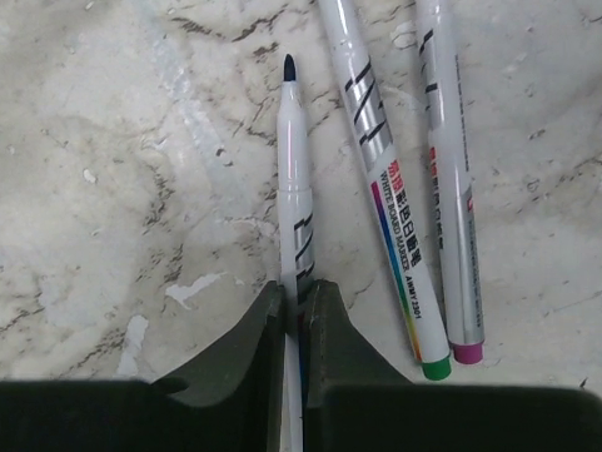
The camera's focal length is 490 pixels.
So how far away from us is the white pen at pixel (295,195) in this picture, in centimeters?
13.8cm
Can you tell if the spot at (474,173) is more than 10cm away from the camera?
yes
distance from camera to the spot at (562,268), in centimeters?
14.5cm
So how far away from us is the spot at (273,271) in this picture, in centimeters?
15.1cm
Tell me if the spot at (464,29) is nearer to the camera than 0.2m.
yes
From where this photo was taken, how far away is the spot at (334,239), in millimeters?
147mm
